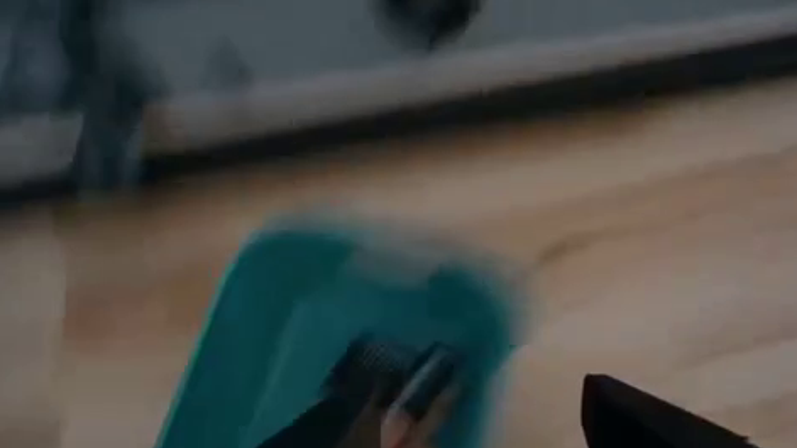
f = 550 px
Input: Does aligning the hand with the teal bin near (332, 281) involve moving right? Write 1 for yes and 0 for no.
Output: 0
Input: remaining gripper advance to the teal bin?
Output: about 12.2cm
